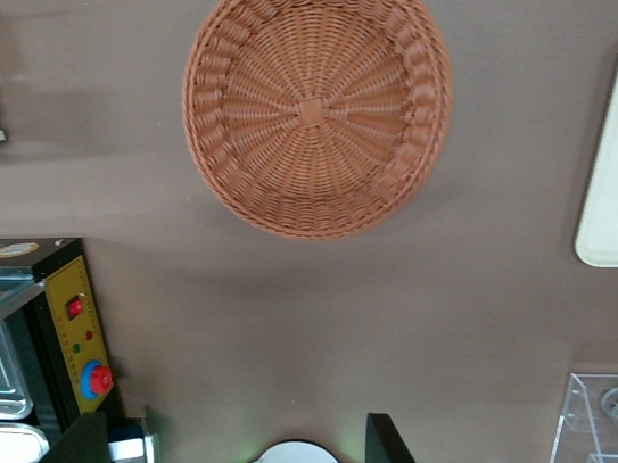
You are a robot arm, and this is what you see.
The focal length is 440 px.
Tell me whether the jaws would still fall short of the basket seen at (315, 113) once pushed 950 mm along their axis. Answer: No
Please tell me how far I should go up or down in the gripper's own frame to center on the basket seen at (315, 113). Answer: 187 mm up
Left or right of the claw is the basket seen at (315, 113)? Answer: right
